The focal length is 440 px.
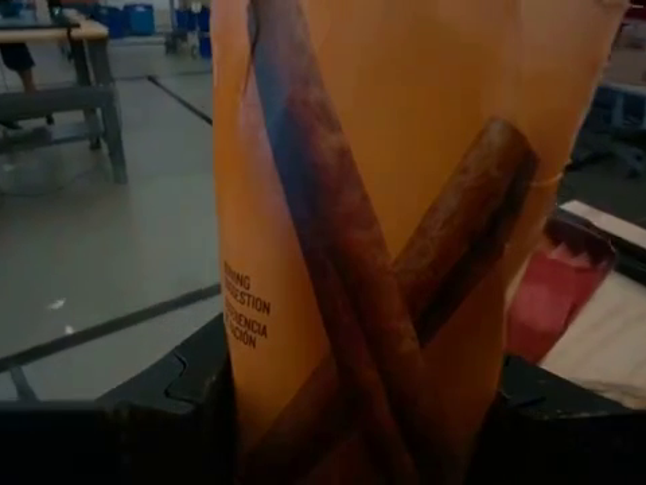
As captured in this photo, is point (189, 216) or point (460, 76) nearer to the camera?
point (460, 76)

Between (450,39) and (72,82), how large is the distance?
9.345 ft

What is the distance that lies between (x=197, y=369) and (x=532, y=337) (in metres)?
0.45

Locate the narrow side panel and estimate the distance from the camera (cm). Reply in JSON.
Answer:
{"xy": [397, 270], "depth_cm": 5.9}

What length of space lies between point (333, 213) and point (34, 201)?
2797 mm

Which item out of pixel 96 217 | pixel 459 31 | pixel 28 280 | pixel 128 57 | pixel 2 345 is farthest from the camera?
pixel 128 57

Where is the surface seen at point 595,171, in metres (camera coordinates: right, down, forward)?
(2.061, -0.535, 3.444)

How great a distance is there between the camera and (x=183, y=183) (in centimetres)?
269.6

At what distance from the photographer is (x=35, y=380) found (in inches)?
54.71

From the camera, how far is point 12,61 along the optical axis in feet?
7.97

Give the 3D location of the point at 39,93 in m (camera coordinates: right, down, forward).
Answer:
(-1.467, -0.772, 2.143)

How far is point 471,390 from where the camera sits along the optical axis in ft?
0.23

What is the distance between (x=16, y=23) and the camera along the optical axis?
2012mm

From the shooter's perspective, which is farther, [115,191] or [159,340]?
[115,191]

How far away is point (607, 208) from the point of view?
293.3 centimetres

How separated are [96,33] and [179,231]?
1045mm

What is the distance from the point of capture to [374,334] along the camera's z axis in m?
0.06

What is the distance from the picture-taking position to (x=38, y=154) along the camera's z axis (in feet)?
9.18
